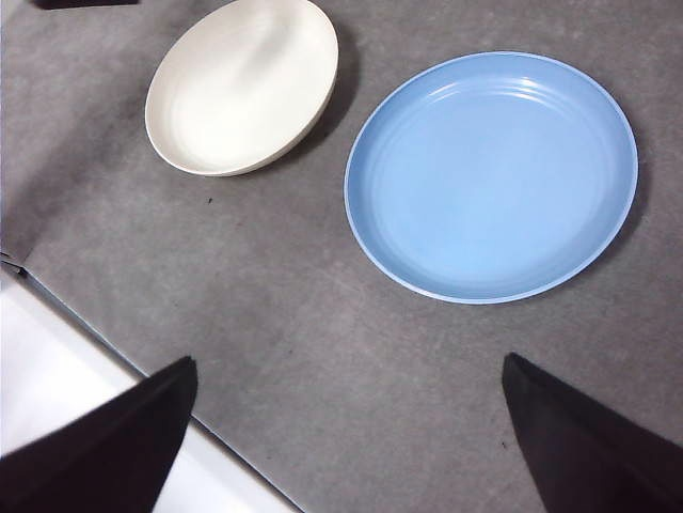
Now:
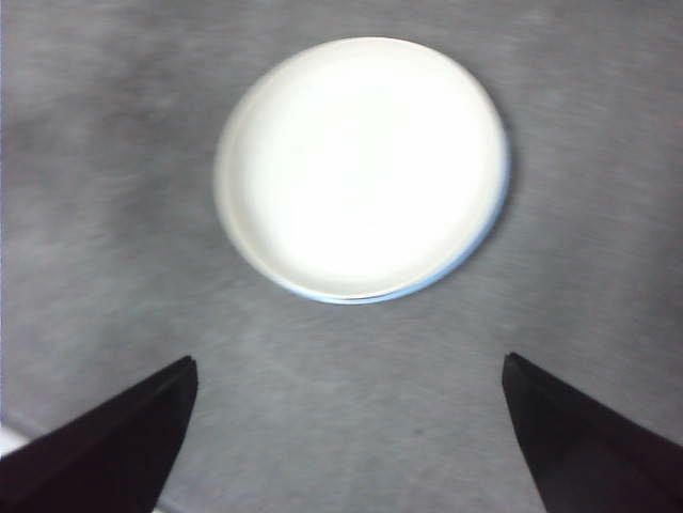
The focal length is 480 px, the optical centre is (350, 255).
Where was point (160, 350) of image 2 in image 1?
[257, 315]
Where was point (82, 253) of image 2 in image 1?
[198, 214]
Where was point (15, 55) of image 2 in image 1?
[157, 19]
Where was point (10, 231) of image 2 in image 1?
[136, 184]
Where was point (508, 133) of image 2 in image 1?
[644, 150]
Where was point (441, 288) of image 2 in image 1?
[546, 301]
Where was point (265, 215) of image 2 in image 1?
[373, 201]
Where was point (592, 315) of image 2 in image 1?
out of view
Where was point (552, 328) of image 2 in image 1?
[664, 363]
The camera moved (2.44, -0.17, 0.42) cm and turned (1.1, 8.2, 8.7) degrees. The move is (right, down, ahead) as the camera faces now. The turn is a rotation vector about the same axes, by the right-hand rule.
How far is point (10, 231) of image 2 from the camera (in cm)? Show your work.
Same point in image 1: (136, 184)
Lens distortion: small
With the camera's turn undone = (136, 184) rotated by (-1.1, -8.2, -8.7) degrees = (40, 229)
Disparity in x = 40 - 10 = 30 px
Pixels from centre = 40 - 350 = -310 px
Depth = (focal length × move right - pixels from centre × move ahead) / disparity = (480 × 2.44 - (-310) × 0.42) / 30 = (1171.2 - (-130.2)) / 30 = 1301.4 / 30 = 43.4 cm
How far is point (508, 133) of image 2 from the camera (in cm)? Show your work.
Same point in image 1: (644, 150)
Lens distortion: small
With the camera's turn undone = (644, 150) rotated by (-1.1, -8.2, -8.7) degrees = (539, 131)
Disparity in x = 539 - 508 = 31 px
Pixels from centre = 539 - 350 = 189 px
Depth = (focal length × move right - pixels from centre × move ahead) / disparity = (480 × 2.44 - 189 × 0.42) / 31 = (1171.2 - 79.38) / 31 = 1091.82 / 31 = 35.2 cm
